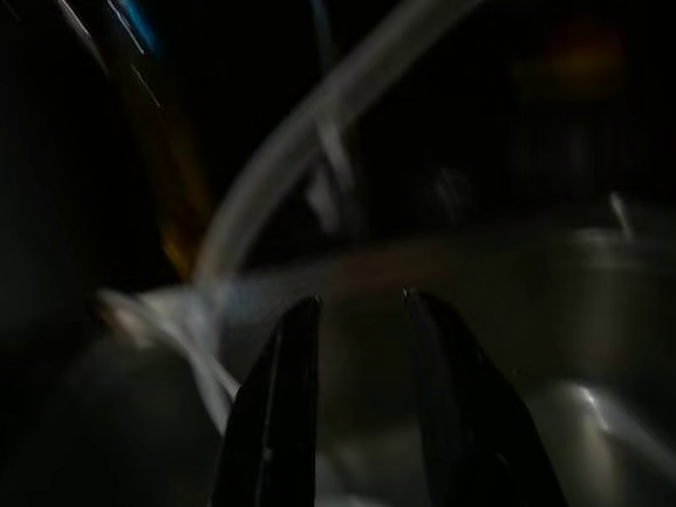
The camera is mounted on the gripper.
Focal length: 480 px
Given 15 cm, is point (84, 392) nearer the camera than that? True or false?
False
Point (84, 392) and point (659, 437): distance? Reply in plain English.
That's roughly 45.6 cm.
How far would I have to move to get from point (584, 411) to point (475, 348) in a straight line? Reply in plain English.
Roughly 41.0 cm.
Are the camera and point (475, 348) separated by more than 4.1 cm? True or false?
True
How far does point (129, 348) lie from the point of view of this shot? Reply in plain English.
Close to 38.9 cm.
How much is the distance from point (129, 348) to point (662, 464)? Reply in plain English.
43.8 cm or so.
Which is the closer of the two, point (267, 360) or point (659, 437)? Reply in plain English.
Point (267, 360) is nearer.
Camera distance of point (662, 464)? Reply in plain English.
Approximately 37.7 cm.
